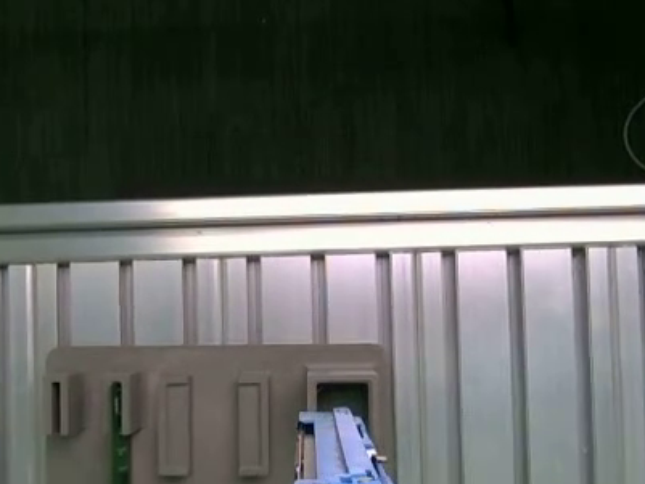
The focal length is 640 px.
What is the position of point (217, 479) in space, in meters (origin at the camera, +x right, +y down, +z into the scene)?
(-0.062, 0.142, 0.368)

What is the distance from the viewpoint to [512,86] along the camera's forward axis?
1225mm

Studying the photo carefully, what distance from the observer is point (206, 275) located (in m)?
0.39

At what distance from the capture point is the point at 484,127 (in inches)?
47.85

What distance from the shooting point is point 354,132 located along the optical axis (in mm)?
1212

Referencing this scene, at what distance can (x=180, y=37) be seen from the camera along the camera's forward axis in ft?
4.04

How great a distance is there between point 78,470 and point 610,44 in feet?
4.01

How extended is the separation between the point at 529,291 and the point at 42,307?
30.1 cm

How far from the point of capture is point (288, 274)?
39.1 centimetres

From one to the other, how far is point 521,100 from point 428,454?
980mm

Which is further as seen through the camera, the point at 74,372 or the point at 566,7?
the point at 566,7

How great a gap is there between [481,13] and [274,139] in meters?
0.46

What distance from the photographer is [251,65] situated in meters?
1.23

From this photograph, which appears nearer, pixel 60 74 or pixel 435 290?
pixel 435 290

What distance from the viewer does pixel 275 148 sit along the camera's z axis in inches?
47.58

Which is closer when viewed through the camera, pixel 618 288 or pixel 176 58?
pixel 618 288

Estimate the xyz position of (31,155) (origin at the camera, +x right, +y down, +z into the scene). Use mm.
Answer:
(-556, -165, 1210)

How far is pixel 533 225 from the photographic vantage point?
0.39 meters

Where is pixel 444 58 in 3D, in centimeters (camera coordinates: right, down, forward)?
(23.0, -34.4, 123.0)

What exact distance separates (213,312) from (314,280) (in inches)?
2.57

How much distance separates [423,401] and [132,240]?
20.5 centimetres
